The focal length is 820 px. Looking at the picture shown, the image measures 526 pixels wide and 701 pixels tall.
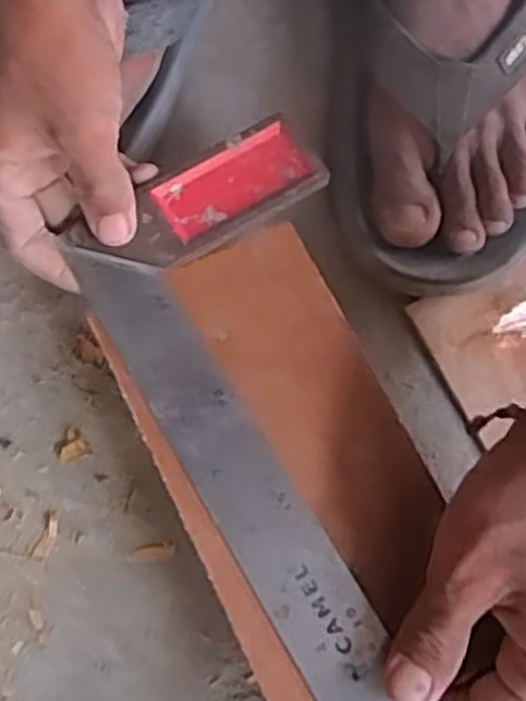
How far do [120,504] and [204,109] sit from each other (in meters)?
0.210

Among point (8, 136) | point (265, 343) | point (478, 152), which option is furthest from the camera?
point (478, 152)

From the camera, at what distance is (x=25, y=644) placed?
362mm

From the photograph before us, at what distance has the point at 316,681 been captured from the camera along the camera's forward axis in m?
0.328

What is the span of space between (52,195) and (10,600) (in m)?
0.178

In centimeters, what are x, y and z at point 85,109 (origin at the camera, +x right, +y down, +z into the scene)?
(-7.0, -9.5, 31.2)

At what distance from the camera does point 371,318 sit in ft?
1.347

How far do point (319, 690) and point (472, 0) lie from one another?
31.5 centimetres

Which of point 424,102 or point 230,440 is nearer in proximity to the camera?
point 230,440

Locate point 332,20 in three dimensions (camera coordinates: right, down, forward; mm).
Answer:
(40, -187, 451)

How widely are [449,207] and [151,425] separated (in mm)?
180

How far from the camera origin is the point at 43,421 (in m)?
0.387

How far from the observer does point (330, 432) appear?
0.356 m

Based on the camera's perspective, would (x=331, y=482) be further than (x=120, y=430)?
No

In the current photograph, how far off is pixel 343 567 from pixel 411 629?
0.109 ft

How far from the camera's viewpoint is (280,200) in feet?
1.217

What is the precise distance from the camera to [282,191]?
0.373 meters

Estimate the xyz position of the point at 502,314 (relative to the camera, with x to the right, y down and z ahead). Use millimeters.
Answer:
(117, -19, 413)

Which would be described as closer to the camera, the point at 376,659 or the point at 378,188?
the point at 376,659

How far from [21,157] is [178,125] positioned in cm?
11.9

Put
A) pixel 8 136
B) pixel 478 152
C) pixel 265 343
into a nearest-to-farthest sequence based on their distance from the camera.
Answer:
pixel 8 136 → pixel 265 343 → pixel 478 152

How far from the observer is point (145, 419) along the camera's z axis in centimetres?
34.7

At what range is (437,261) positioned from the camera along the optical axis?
1.322 feet
